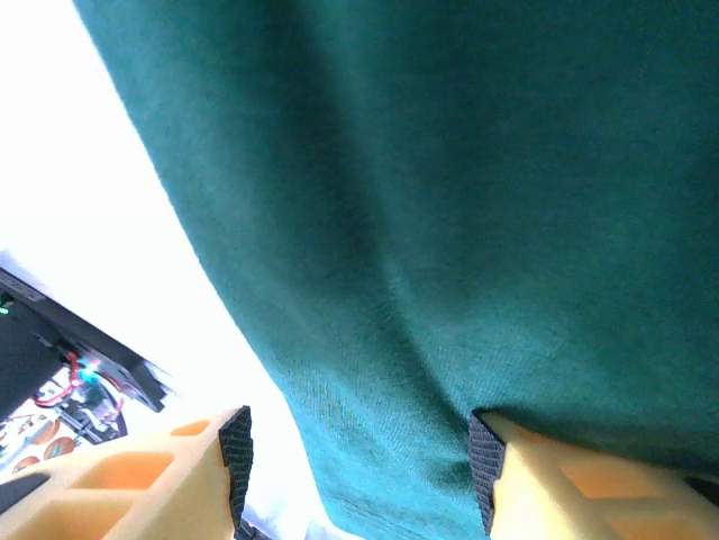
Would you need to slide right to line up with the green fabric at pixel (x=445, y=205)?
Yes

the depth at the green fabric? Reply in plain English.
The scene depth at the green fabric is 66 millimeters.

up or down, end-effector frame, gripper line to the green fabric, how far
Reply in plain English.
To bring the jaws onto the green fabric vertically in the wrist view, the gripper should travel 51 millimeters up.

